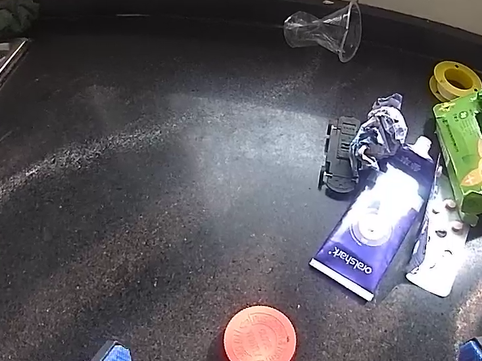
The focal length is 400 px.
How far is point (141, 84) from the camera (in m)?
0.395
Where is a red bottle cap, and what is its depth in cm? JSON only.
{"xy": [258, 335], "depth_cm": 27.0}
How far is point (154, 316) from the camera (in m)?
0.289
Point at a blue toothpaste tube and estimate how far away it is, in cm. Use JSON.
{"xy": [371, 232], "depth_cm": 31.5}
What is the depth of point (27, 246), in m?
0.309
